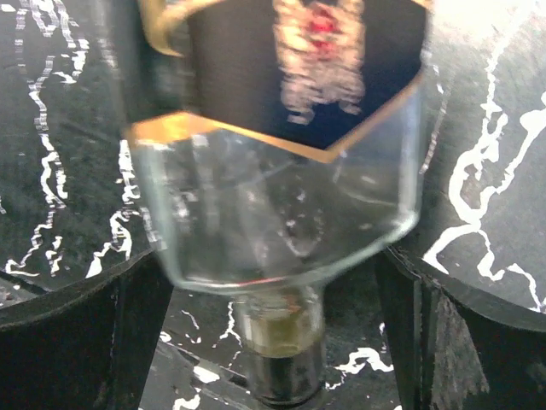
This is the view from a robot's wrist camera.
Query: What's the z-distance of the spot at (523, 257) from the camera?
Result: 13.9 centimetres
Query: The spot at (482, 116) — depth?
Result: 12.2 centimetres
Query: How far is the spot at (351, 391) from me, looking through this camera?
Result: 19.2 centimetres
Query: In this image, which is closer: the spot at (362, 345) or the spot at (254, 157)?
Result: The spot at (254, 157)
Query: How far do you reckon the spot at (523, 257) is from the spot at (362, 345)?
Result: 8.2 centimetres
